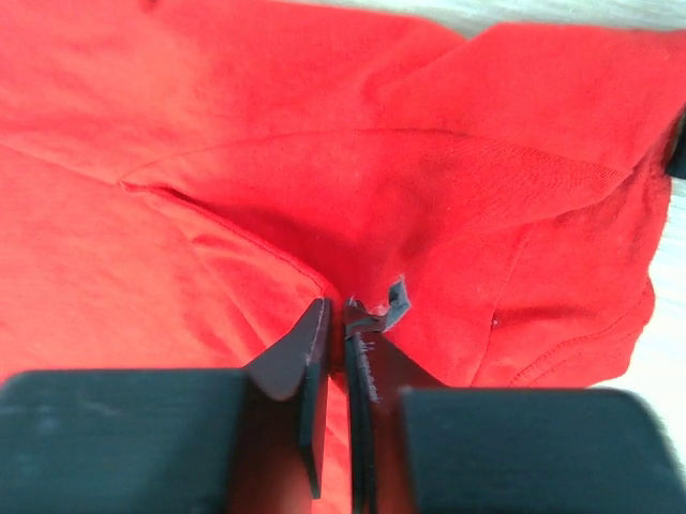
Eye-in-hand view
The approach-axis offset between the TCP and the red cloth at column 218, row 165 is 7 centimeters.
Taken left-right from the claw, the red cloth is located 5 centimeters left.
